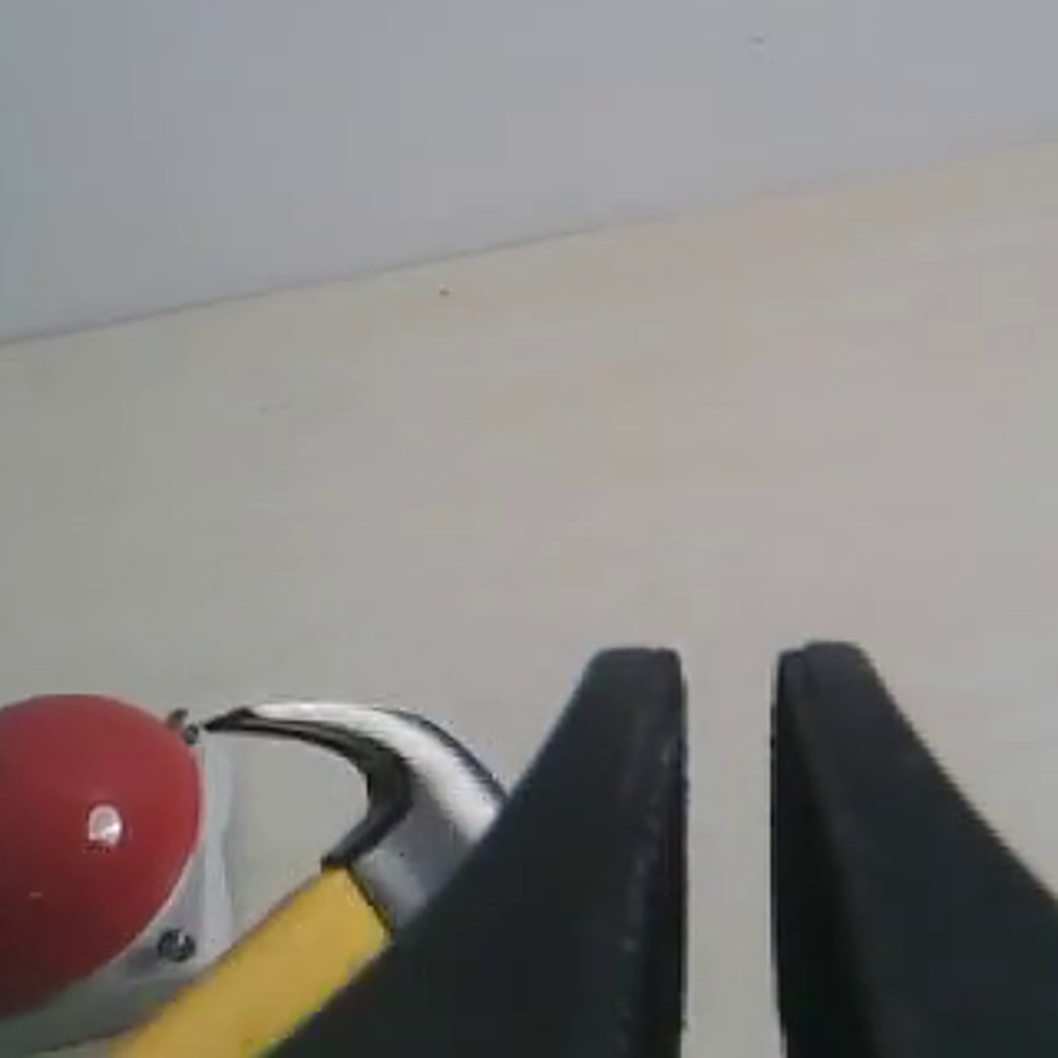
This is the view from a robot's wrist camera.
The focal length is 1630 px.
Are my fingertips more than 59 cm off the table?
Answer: no
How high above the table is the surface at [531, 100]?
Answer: Its height is 7.6 cm.
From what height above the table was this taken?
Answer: It's 43.5 cm up.
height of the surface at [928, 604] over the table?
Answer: Its height is 0.0 cm.
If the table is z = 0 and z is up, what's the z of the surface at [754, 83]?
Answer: Its height is 6.3 cm.
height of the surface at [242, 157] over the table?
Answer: Its height is 7.5 cm.
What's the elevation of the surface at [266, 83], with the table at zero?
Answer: It's 10.7 cm up.
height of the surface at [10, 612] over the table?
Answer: It's 0.0 cm up.
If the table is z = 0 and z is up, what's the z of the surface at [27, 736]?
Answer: It's 7.4 cm up.
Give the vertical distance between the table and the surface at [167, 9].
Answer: Its height is 14.6 cm.
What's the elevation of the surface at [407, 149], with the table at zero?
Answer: Its height is 6.3 cm.
